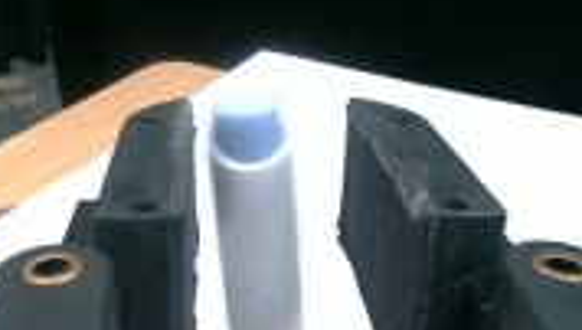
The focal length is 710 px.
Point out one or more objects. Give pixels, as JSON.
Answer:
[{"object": "tube", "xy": [259, 292]}]

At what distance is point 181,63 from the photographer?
1.904 ft

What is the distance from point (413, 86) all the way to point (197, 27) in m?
0.74

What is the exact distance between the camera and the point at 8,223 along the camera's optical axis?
346 millimetres

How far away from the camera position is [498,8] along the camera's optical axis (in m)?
0.89

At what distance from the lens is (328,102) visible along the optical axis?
47.5 centimetres

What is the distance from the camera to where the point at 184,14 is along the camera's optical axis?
118.6cm

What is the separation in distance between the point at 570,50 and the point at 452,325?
84.8 cm

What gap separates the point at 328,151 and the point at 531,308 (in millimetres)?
345

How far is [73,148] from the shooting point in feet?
1.47

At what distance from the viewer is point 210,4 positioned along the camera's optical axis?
3.770 feet

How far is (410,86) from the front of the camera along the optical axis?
0.50 meters

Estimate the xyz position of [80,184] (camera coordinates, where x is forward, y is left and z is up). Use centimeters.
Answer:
(37.9, 11.6, -1.1)

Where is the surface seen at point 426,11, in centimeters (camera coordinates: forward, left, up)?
(94.5, -17.2, 19.7)
